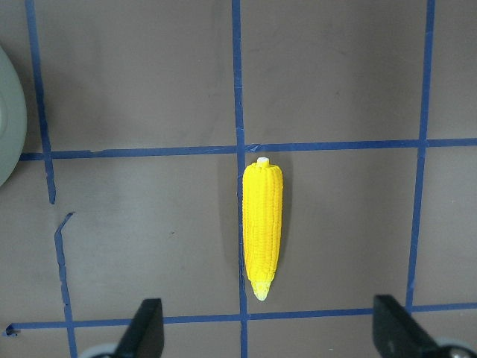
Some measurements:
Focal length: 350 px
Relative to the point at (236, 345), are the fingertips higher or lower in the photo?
Higher.
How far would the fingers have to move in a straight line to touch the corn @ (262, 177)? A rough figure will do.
0.25 metres.
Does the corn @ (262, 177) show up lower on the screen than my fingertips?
No.
